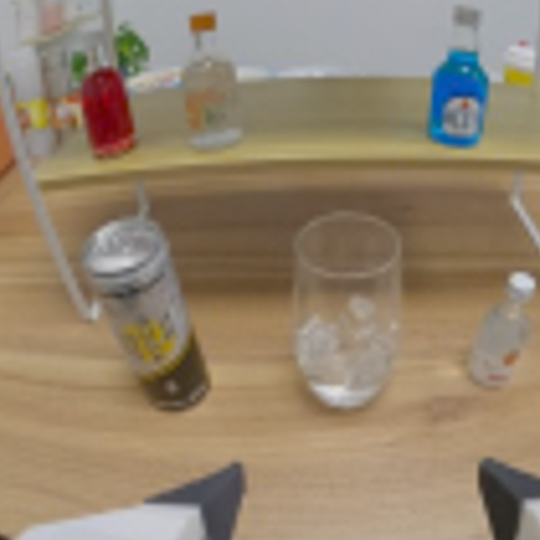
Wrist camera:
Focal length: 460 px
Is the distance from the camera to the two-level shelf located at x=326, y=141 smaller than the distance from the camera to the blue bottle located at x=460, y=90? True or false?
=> False.
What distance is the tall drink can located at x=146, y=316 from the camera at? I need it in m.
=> 0.268 m.
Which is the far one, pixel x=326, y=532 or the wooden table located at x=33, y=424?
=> The wooden table located at x=33, y=424.
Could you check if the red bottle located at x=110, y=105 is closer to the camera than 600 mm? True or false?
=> True.
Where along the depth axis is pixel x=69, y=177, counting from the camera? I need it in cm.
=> 31.5 cm.
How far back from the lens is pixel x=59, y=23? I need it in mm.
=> 1257 mm.
